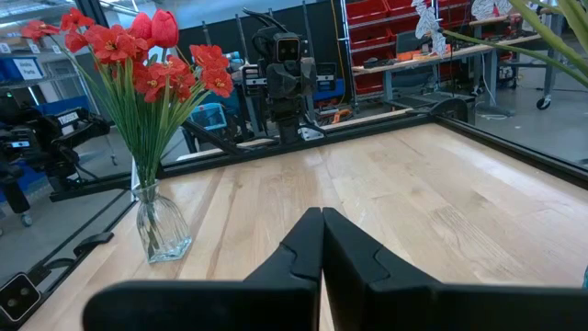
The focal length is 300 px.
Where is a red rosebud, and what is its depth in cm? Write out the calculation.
Pixel: (163, 26)
Endpoints: (152, 28), (177, 28)
Apparent span = 177 - 152 = 25 px
Real span ≈ 2.9 cm
Depth = focal length × real span / apparent span = 300 × 2.9 / 25 = 34.8 cm
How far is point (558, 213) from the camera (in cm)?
35.0
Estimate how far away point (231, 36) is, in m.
3.85
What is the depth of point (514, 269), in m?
0.29
